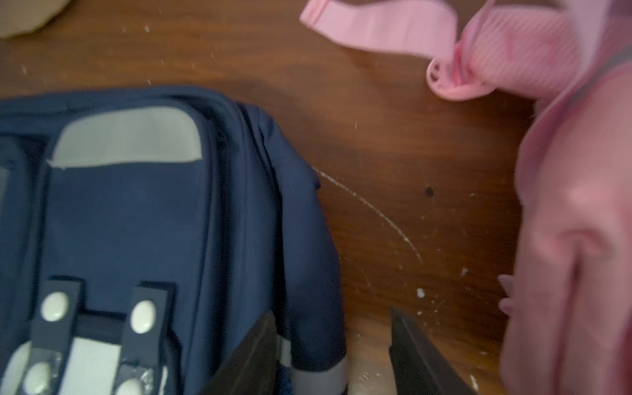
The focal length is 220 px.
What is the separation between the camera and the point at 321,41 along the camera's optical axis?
0.200 m

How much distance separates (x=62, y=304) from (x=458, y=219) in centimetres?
24.2

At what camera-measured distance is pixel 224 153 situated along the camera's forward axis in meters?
0.137

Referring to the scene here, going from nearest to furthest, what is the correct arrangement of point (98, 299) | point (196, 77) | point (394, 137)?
point (98, 299)
point (394, 137)
point (196, 77)

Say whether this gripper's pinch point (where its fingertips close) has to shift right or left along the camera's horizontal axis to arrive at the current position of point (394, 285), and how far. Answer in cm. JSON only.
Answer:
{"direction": "right", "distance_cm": 5.2}

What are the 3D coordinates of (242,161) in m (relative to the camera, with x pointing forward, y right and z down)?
(0.134, -0.045, -0.019)

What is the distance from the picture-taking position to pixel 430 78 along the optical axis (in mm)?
167

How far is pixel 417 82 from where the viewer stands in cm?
17.8

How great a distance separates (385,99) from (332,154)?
2.38 inches

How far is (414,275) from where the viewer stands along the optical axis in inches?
5.90

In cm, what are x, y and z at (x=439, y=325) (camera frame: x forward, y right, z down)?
(14.1, 7.8, 7.7)

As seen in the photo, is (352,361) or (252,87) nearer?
(352,361)

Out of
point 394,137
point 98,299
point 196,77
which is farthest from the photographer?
point 196,77

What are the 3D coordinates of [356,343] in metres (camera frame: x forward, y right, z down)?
(0.146, 0.026, 0.091)

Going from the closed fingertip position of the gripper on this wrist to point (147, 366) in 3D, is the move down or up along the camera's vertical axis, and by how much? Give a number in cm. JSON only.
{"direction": "down", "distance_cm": 2.8}

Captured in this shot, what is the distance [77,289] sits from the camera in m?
0.121

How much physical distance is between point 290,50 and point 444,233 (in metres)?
0.194

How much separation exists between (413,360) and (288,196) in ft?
0.296

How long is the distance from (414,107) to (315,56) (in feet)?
0.316

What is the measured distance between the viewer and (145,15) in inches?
9.80

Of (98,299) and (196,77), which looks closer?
(98,299)

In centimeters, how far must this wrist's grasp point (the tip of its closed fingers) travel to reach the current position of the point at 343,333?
3.5

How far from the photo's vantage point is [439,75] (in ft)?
0.536

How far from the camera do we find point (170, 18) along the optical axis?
24.2cm

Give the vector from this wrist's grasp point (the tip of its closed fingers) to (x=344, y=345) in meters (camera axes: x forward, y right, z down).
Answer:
(0.022, 0.014, 0.023)

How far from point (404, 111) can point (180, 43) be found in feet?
0.772

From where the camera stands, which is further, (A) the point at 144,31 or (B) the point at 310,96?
(A) the point at 144,31
